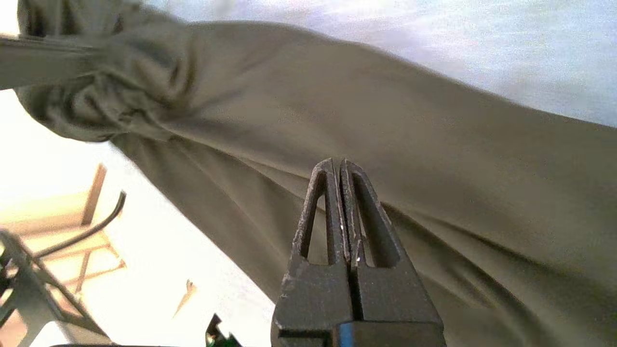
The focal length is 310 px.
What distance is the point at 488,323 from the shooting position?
0.148m

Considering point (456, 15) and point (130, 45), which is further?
point (130, 45)

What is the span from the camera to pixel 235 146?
19.8 centimetres

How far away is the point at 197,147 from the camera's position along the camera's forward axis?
23.2cm

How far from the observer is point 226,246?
0.764 ft

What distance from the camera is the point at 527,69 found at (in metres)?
0.151

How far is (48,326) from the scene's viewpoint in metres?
0.408

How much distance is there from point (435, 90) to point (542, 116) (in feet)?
0.159

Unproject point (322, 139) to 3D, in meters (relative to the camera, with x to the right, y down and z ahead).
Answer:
(0.008, -0.021, 0.182)

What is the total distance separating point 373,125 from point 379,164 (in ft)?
0.071

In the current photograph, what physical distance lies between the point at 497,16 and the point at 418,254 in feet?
0.417

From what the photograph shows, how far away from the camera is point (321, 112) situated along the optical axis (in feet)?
0.595

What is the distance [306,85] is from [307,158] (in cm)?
4.4

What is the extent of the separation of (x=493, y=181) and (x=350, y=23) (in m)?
0.124

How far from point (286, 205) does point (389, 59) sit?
109 mm

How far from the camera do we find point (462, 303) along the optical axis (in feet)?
0.501

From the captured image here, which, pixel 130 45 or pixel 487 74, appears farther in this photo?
pixel 130 45

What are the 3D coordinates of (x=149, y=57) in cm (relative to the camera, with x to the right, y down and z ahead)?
(-11.9, -8.8, 23.0)

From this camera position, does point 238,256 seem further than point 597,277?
Yes

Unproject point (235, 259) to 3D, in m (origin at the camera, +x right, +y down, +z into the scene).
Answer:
(-0.055, 0.063, 0.232)

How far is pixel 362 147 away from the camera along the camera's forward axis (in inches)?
6.83
